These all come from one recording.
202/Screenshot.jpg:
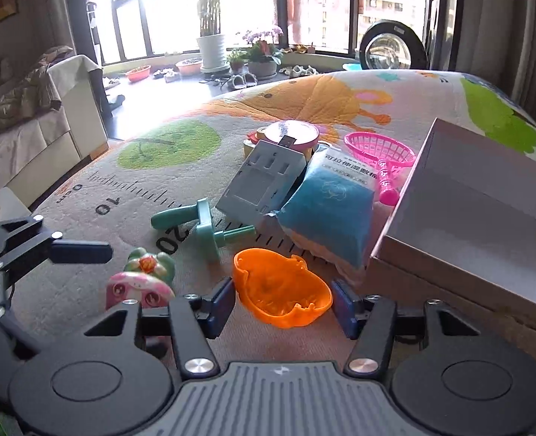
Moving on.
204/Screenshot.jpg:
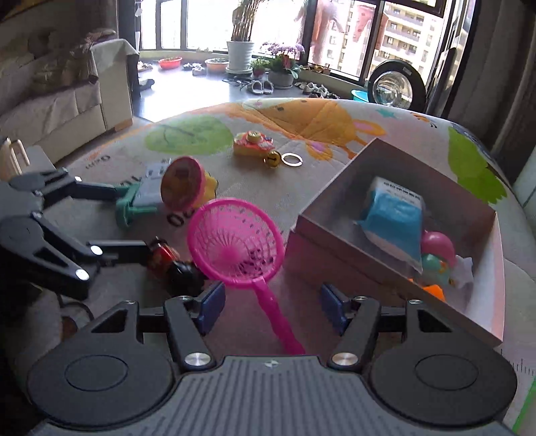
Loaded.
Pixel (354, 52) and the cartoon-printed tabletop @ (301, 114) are 239 cm apart.
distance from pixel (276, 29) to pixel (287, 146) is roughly 265 cm
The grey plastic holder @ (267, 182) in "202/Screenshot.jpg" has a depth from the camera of 23 cm.
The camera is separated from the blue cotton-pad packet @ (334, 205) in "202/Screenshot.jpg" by 19 cm.
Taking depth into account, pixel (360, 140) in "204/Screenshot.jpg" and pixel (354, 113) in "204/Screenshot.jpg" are 8 cm apart.
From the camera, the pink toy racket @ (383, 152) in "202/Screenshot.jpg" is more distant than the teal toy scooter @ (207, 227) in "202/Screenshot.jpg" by 6 cm.
